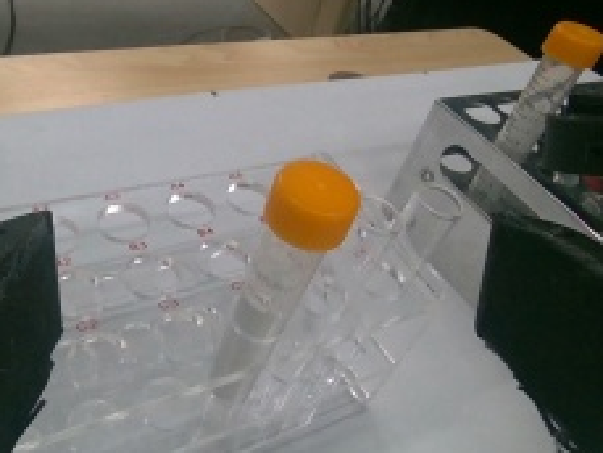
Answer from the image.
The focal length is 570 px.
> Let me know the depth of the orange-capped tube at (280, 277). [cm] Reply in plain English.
In this image, the depth of the orange-capped tube at (280, 277) is roughly 14.4 cm.
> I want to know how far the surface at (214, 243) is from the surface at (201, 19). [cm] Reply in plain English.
The segment joining the surface at (214, 243) and the surface at (201, 19) has a length of 208.2 cm.
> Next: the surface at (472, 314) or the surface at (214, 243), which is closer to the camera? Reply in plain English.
Checking the surface at (472, 314) against the surface at (214, 243), the one with less depth is the surface at (214, 243).
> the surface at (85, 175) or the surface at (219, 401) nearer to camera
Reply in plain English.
Between the surface at (85, 175) and the surface at (219, 401), the one more in the foreground is the surface at (219, 401).
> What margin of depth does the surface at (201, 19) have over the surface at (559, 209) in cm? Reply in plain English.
The camera's distance to the surface at (201, 19) is greater than its distance to the surface at (559, 209) by 183.2 cm.
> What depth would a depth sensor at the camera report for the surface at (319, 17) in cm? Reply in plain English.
The distance between the lens and the surface at (319, 17) is 187.8 cm.
